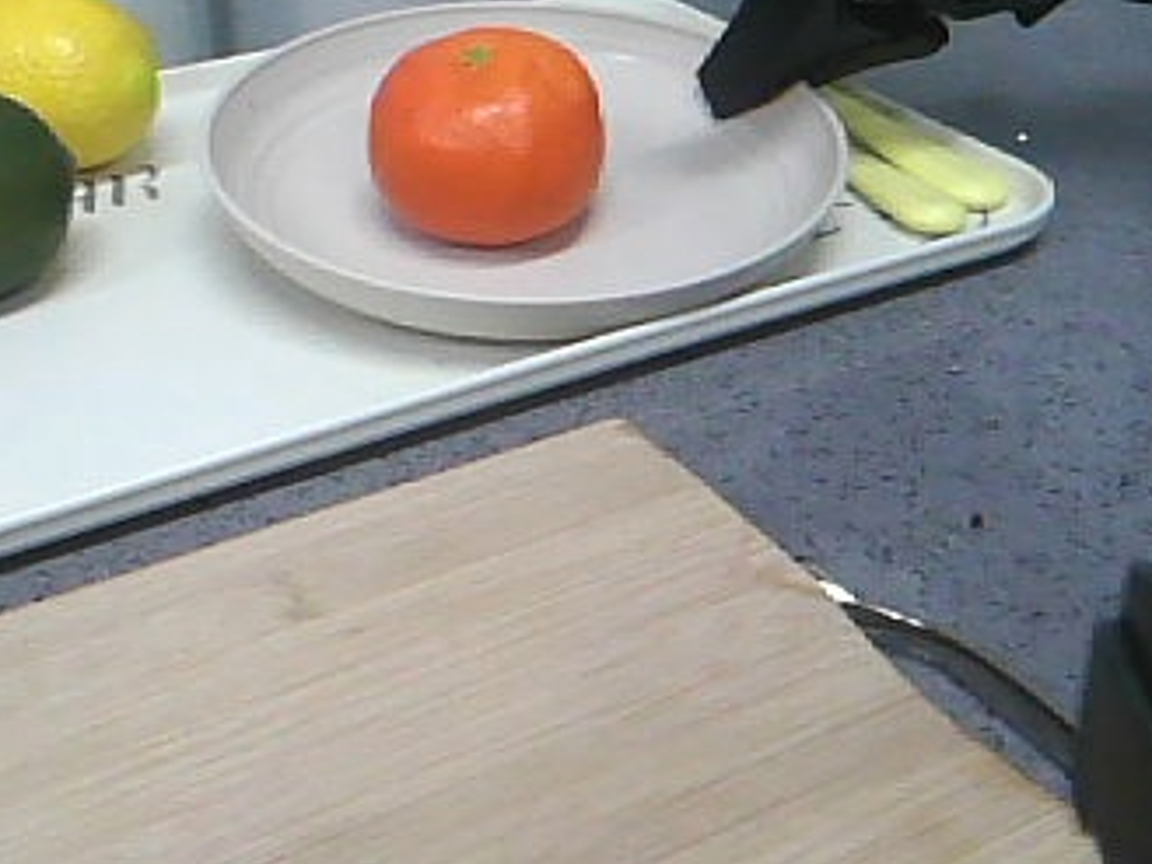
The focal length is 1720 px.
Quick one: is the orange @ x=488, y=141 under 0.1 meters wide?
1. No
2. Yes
2
